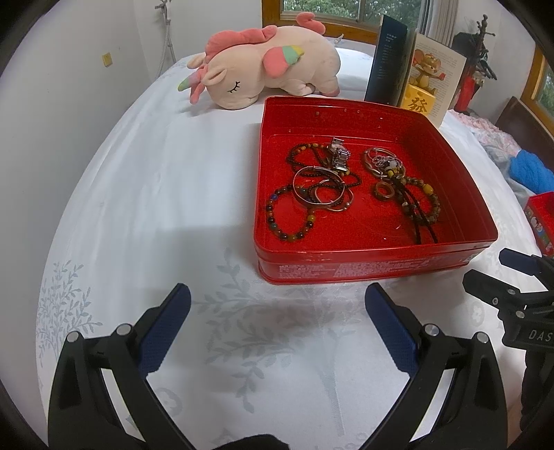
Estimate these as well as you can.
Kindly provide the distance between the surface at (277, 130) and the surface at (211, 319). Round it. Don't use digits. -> twenty-six centimetres
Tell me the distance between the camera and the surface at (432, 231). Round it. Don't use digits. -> nineteen centimetres
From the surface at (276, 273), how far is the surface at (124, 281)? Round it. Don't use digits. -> seventeen centimetres
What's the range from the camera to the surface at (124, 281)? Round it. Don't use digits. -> nineteen centimetres
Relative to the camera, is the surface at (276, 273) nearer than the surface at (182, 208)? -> yes
